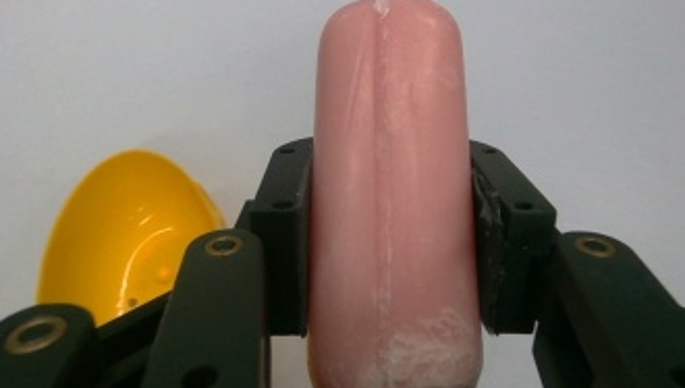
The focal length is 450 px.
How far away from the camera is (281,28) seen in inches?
10.87

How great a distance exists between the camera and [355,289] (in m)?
0.08

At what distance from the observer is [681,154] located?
0.24 metres

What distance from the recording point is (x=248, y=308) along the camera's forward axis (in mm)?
63

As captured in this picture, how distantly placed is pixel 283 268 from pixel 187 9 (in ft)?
0.83

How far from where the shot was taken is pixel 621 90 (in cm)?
25.6

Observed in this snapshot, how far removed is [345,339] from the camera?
7.9 centimetres

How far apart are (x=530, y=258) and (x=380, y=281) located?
0.03m

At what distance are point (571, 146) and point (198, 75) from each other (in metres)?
0.22

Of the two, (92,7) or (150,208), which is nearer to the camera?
(150,208)

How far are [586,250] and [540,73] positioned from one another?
0.720 feet

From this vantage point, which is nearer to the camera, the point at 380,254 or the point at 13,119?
the point at 380,254

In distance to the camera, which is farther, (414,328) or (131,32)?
(131,32)

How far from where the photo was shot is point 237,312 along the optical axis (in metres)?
0.06

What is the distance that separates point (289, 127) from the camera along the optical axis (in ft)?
0.83

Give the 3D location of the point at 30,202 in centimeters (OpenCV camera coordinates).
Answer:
(-16.4, 0.4, 24.0)

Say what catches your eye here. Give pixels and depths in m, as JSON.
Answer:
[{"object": "pink sausage", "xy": [387, 218], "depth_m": 0.080}, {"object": "yellow bowl", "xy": [125, 235], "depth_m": 0.194}]

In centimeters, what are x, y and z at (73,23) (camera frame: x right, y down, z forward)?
(-16.6, -10.5, 27.9)
